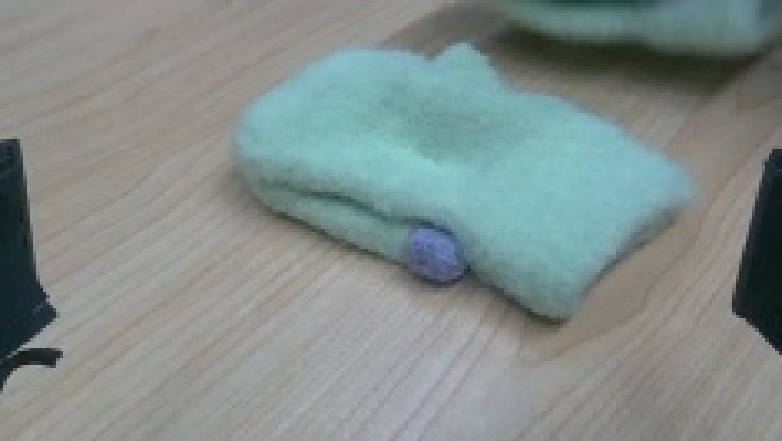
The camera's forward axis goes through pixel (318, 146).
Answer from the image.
**Question:** The camera defines the axes x right, y forward, z up. What's the position of the plain green mitten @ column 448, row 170 relative to it in m?
**Answer:** 0.034, 0.189, -0.006

